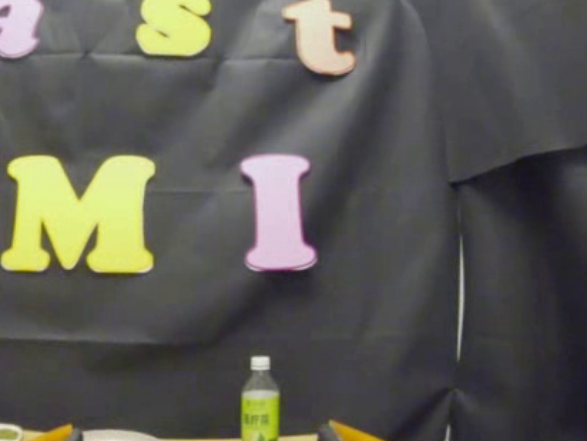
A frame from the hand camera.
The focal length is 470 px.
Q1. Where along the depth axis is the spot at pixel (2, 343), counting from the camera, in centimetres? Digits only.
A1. 82.7

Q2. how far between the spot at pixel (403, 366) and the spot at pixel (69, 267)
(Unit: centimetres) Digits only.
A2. 83.6

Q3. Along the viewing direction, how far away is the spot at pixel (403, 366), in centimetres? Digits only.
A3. 104.6

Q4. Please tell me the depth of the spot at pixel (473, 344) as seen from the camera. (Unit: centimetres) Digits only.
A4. 103.4

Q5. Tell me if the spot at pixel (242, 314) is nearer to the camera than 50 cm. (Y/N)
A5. N

